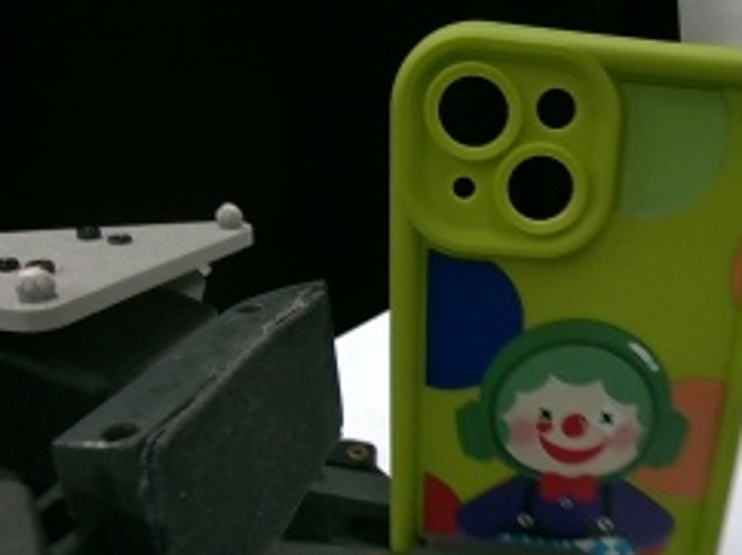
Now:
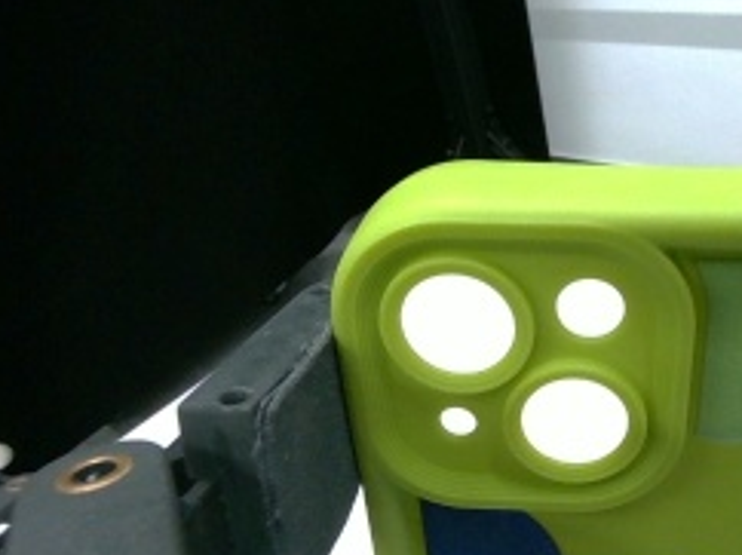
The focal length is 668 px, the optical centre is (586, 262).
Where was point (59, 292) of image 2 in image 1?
[248, 268]
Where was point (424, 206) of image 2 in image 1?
moved
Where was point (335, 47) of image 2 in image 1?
hidden
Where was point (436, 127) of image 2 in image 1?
hidden
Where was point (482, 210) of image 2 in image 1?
moved
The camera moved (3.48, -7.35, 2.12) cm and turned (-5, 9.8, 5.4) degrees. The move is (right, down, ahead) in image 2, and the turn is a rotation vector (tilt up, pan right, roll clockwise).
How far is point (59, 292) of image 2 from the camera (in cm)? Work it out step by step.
Same point in image 1: (248, 268)
Lens distortion: small
Without the rotation = (248, 268) rotated by (5, -9.8, -5.4) degrees = (88, 248)
Parallax in y = 248 − 292 = -44 px
Pixels from centre = 248 − 262 = -14 px
Depth = (focal length × move down − pixels from centre × move ahead) ÷ parallax = (668 × (-7.35) − (-14) × 2.12) ÷ (-44) = (-4909.8 − (-29.68)) ÷ (-44) = -4880.12 ÷ (-44) = 110.9 cm
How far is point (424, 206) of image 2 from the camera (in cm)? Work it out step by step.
Same point in image 1: it moved, so can't triangulate
Estimated depth ≈ 7.2 cm
